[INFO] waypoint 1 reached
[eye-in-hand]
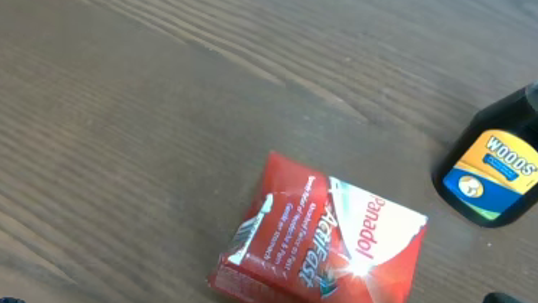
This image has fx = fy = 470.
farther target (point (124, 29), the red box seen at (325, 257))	Point (124, 29).
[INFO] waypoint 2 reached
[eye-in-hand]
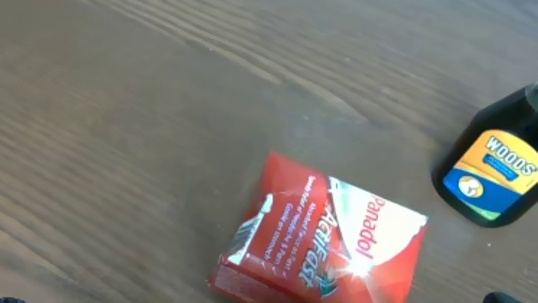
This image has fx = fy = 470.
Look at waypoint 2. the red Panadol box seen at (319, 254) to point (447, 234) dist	102 mm.
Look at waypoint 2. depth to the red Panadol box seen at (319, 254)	206 mm.
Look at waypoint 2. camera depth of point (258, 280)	200 mm.
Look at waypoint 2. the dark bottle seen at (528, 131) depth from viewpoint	231 mm.
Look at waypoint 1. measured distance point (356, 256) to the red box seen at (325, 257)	15 mm.
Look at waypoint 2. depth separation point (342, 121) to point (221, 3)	59 mm.
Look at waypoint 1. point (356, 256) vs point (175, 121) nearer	Point (356, 256).
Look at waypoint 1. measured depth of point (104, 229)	230 mm.
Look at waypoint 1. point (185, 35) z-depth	337 mm.
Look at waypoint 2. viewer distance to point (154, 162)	261 mm.
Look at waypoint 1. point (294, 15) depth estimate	379 mm.
